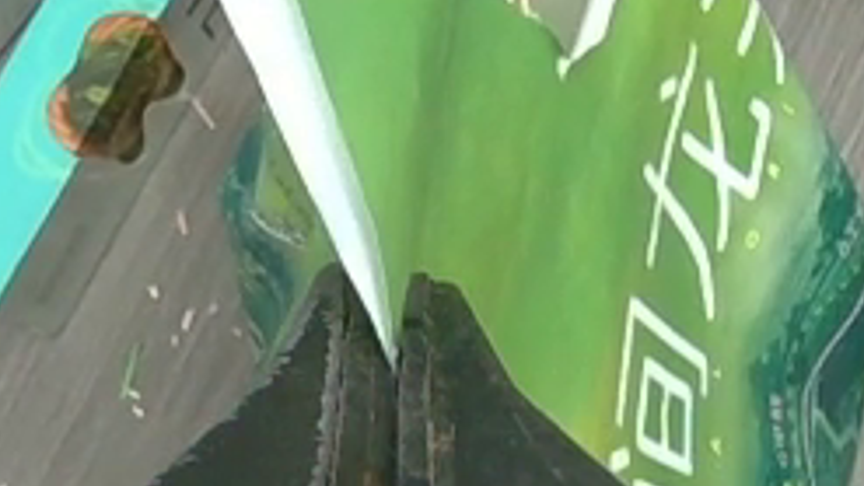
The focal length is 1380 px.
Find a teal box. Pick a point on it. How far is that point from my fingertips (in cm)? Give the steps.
Where the fingertips would meet: pixel (392, 305), depth ≈ 14.9 cm
Teal box: pixel (50, 148), depth ≈ 42.5 cm
Ahead = object depth - fingertip depth = 42.5 - 14.9 = 27.6 cm
Right of the fingertips ≈ -11.2 cm
Down from the fingertips ≈ -1.5 cm
Total distance = sqrt(ahead^2 + right^2 + down^2) = sqrt(27.6^2 + (-11.2)^2 + (-1.5)^2) = 29.8 cm
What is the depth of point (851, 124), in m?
0.420
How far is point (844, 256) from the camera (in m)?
0.292
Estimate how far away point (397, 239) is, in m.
0.139
